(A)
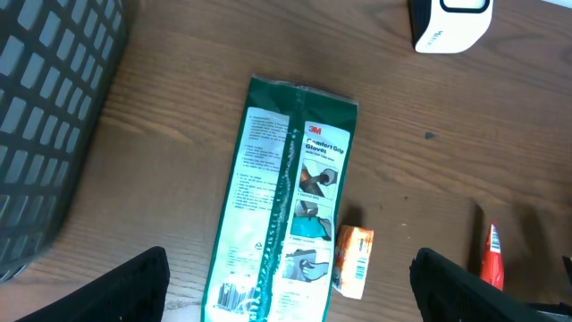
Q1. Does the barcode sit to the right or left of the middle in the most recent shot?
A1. right

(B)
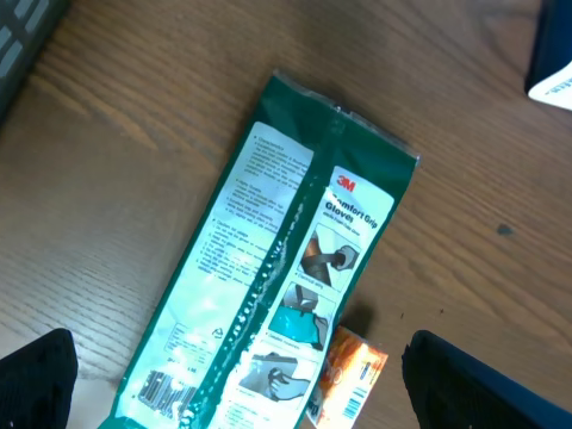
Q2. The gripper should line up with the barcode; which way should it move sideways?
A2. left

